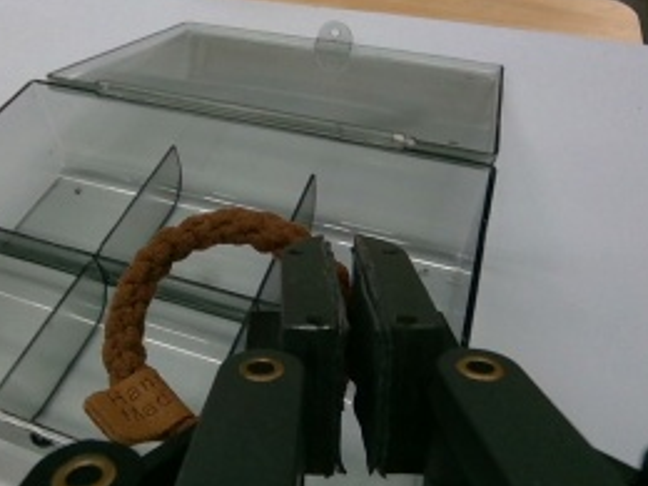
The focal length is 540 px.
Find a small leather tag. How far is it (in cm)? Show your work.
Pixel: (138, 412)
Endpoints: (102, 430), (172, 392)
Size in the image = √((172 − 102)² + (430 − 392)²) = 80 px
True size ≈ 1.1 cm
Distance from the camera = focal length × true size ÷ size in the image = 540 × 1.1 ÷ 80 = 7.4 cm
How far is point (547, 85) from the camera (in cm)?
27.3
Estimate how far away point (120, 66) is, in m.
0.268
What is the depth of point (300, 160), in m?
0.205
